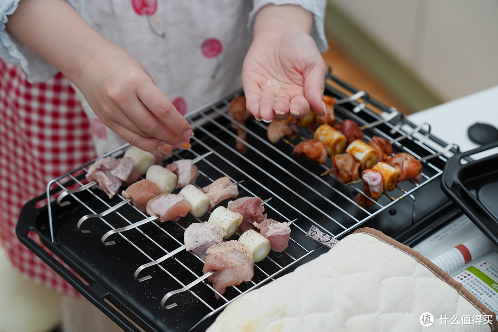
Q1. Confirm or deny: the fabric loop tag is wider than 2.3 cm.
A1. no

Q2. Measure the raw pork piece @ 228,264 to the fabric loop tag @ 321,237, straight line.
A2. 9.8 cm

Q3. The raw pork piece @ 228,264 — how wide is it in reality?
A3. 4.9 cm

